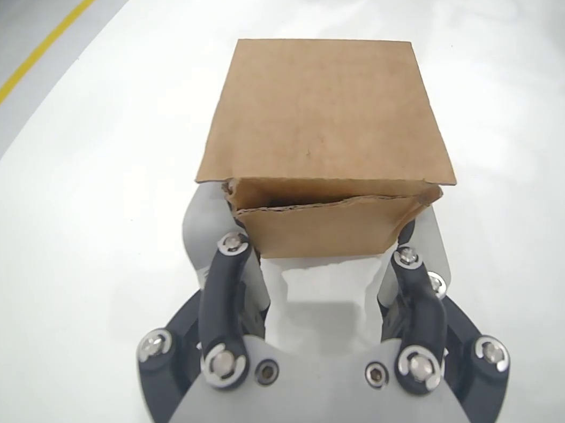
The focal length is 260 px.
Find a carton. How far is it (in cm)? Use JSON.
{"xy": [324, 122], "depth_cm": 9.3}
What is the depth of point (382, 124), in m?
0.094
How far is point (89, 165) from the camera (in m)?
0.191
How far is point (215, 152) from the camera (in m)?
0.085
